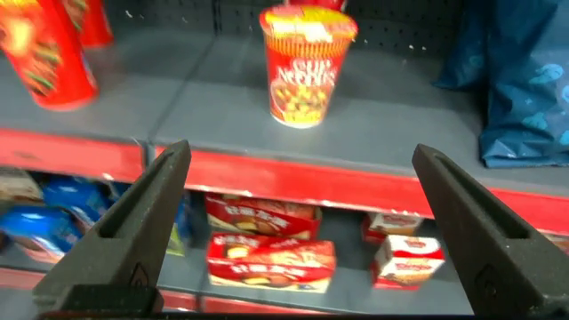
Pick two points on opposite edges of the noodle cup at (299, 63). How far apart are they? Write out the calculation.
True size ≈ 7.5 cm
Endpoints: (267, 67), (344, 58)
Size in pixels = √((344 - 267)² + (67 - 58)²) = 78 px
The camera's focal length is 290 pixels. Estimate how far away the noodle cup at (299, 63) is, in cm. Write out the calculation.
Depth = focal length · true size / size in pixels = 290 · 7.5 / 78 = 27.9 cm
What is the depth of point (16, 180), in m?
0.625
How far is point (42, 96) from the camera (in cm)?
31.0
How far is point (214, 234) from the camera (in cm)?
54.7
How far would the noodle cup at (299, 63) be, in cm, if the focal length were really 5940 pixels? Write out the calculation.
Depth = focal length · true size / size in pixels = 5940 · 7.5 / 78 = 571.2 cm
